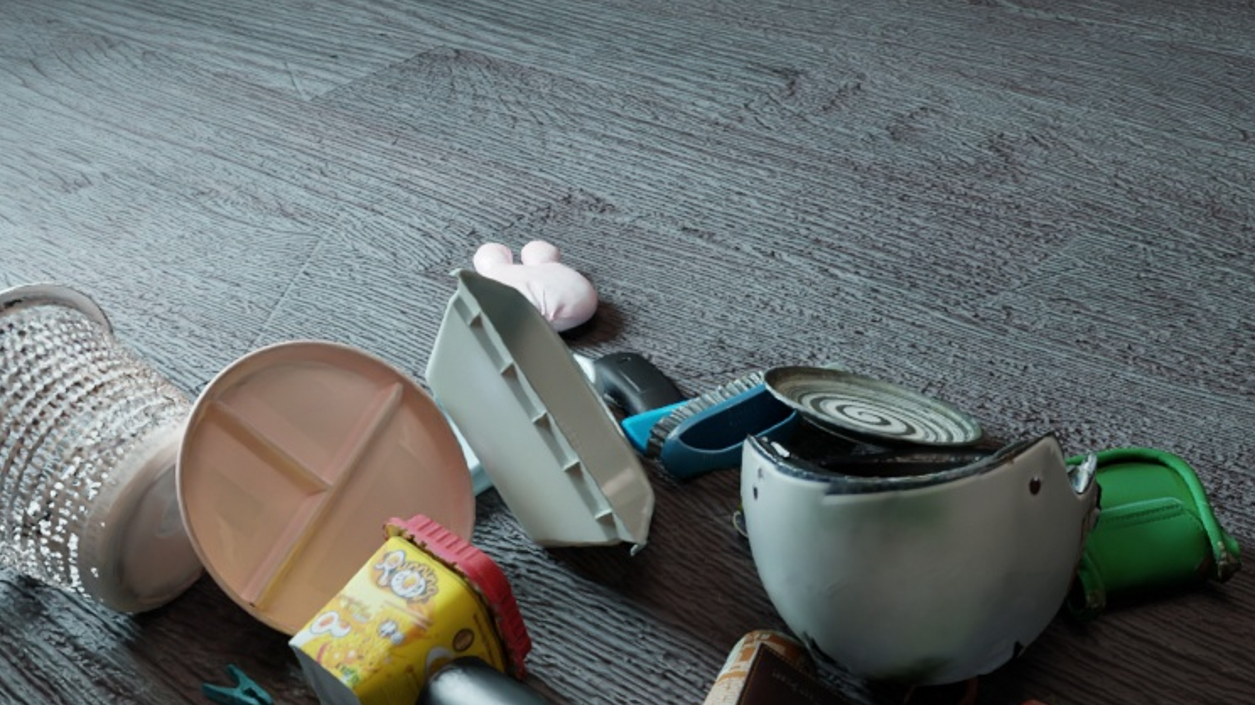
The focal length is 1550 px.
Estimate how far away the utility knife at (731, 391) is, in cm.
130.9
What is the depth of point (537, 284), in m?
1.46
